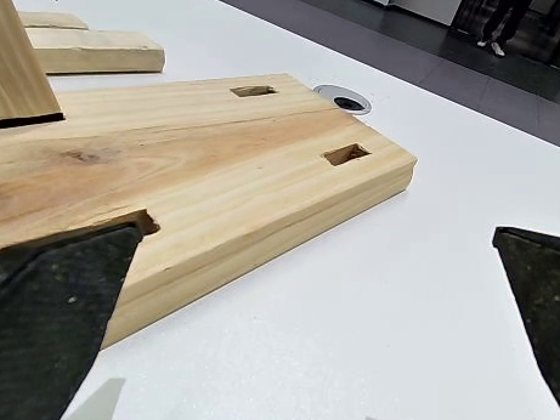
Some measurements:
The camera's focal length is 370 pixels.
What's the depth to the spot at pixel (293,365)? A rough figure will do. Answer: It's about 14 centimetres away.
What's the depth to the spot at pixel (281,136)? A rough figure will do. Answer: It's about 23 centimetres away.
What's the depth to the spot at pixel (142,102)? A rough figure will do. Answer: It's about 22 centimetres away.
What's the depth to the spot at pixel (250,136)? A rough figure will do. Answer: It's about 22 centimetres away.
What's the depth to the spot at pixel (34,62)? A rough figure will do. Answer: It's about 18 centimetres away.
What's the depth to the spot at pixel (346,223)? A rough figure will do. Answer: It's about 21 centimetres away.
